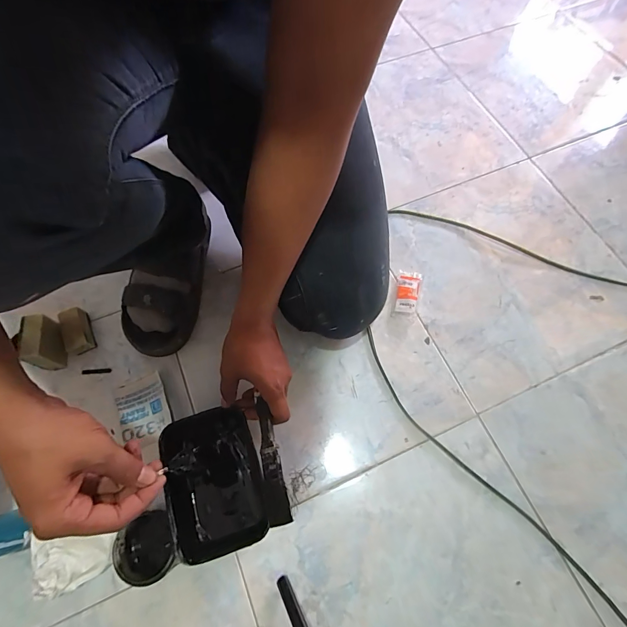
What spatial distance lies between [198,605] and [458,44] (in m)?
1.24

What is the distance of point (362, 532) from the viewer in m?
0.48

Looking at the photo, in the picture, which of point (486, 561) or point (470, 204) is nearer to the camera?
point (486, 561)

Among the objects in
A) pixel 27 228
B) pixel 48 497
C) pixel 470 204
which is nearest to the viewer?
pixel 27 228

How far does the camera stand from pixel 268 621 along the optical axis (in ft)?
1.46

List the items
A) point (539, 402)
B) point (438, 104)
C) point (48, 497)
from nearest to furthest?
1. point (48, 497)
2. point (539, 402)
3. point (438, 104)

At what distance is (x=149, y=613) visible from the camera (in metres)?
0.45

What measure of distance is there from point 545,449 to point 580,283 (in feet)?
1.02

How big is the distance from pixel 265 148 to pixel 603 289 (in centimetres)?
63.5

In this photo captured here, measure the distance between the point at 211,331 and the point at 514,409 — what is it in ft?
1.63

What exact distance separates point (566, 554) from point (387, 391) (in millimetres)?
301

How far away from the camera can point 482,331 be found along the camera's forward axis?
59.1cm

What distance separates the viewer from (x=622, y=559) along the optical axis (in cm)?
46.2

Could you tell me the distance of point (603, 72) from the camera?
0.97 meters

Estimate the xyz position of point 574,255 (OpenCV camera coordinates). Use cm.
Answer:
(47.9, -10.7, 65.4)

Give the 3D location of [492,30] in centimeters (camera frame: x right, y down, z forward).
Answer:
(45.7, -72.2, 91.0)

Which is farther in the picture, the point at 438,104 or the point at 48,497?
the point at 438,104

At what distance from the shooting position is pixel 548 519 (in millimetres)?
482

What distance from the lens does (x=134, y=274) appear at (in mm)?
587

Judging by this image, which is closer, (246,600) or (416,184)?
(246,600)

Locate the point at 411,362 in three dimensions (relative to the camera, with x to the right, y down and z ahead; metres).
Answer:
(0.158, 0.080, 0.578)

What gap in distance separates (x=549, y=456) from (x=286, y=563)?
1.292ft

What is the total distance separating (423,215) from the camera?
68.8cm
